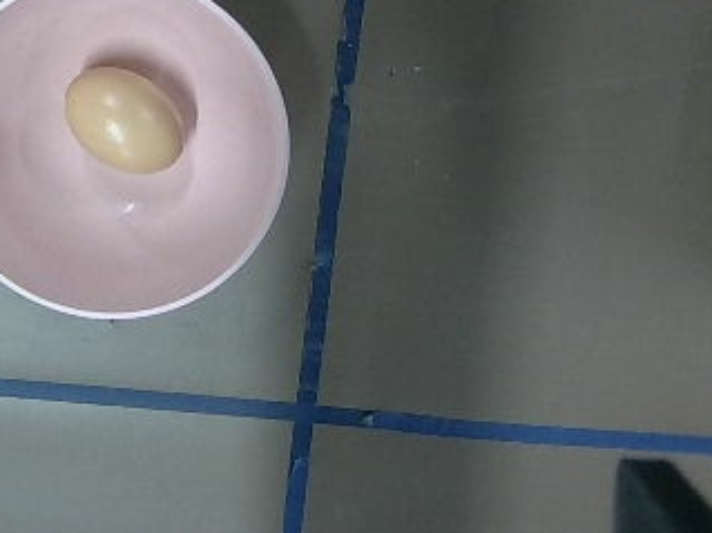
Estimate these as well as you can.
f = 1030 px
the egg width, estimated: 57 millimetres
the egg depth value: 457 millimetres
